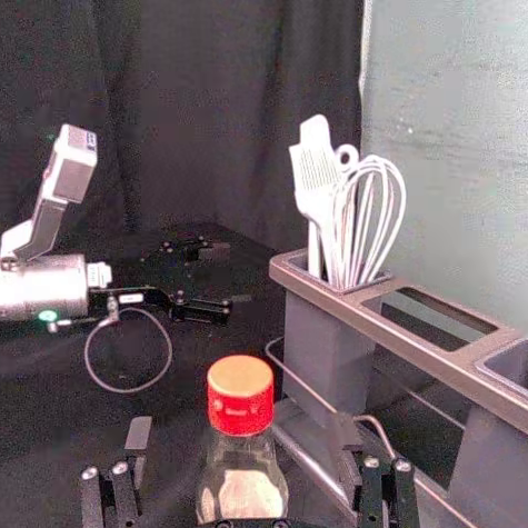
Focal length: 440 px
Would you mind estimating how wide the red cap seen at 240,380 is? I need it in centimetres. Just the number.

2.7

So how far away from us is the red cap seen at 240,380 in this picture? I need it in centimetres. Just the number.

18.7

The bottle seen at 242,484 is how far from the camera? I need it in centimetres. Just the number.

19.7

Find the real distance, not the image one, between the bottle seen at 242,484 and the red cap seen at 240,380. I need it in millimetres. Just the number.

50

